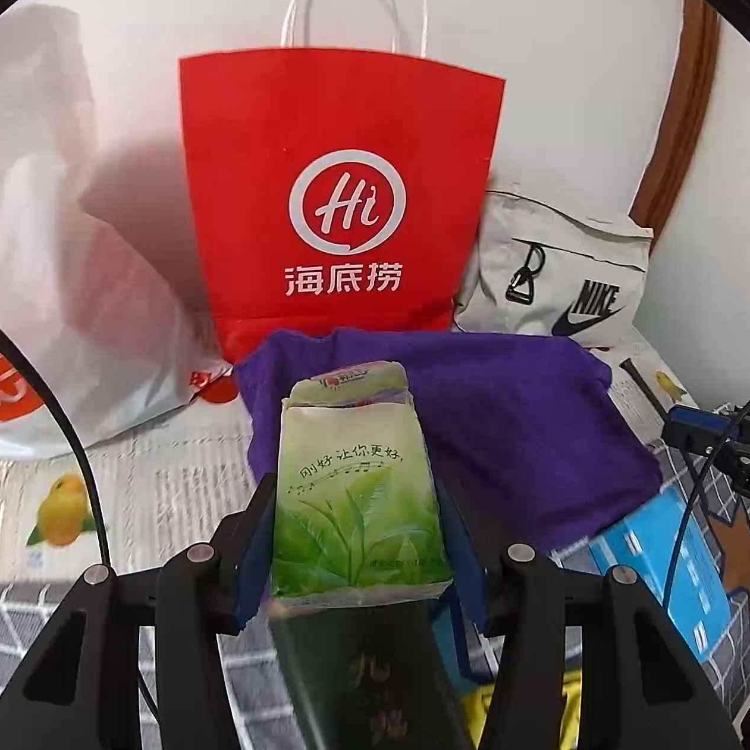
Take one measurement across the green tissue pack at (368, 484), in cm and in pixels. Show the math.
Real size ≈ 4.8 cm
Edge pixels: (275, 498), (432, 476)
Size in pixels = √((432 - 275)² + (498 - 476)²) = 159 px
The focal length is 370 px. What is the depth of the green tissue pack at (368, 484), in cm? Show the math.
Distance = focal length · real size / size in pixels = 370 · 4.8 / 159 = 11.2 cm
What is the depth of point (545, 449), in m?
0.298
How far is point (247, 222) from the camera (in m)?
0.233
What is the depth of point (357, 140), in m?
0.202
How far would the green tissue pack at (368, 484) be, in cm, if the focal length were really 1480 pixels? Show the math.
Distance = focal length · real size / size in pixels = 1480 · 4.8 / 159 = 44.7 cm
